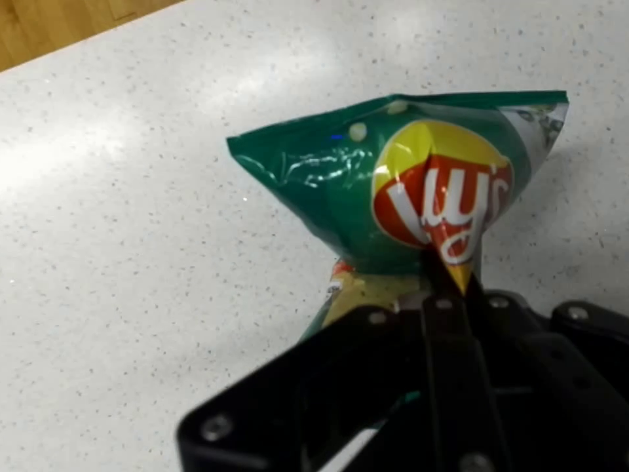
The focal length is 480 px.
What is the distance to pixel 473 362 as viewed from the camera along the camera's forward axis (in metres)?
0.094

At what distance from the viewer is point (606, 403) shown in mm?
79

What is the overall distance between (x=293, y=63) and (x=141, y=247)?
0.513ft

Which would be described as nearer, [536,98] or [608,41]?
[536,98]

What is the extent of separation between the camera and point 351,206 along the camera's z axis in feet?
0.463

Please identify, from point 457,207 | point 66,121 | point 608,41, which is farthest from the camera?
point 66,121

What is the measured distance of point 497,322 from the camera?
0.116 metres

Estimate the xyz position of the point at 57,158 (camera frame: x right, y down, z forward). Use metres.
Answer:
(-0.168, -0.051, 0.333)

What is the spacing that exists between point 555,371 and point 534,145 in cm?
7.6

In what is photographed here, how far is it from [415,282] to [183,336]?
225 millimetres

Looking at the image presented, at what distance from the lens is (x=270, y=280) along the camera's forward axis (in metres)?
0.321

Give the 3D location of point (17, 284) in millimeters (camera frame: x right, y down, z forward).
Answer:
(-203, 34, 350)

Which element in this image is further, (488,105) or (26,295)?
(26,295)

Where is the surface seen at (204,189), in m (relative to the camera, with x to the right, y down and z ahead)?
(-0.071, -0.030, 0.320)

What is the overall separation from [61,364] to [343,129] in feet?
1.002

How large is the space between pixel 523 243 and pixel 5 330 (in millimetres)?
356

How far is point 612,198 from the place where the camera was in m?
0.278

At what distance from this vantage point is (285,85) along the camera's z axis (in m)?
0.302

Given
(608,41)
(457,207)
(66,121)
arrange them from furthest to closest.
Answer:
(66,121) → (608,41) → (457,207)

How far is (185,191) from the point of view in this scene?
32.2 cm

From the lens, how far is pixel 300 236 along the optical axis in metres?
0.313

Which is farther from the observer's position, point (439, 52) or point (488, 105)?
point (439, 52)

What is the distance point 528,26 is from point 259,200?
19.4 cm
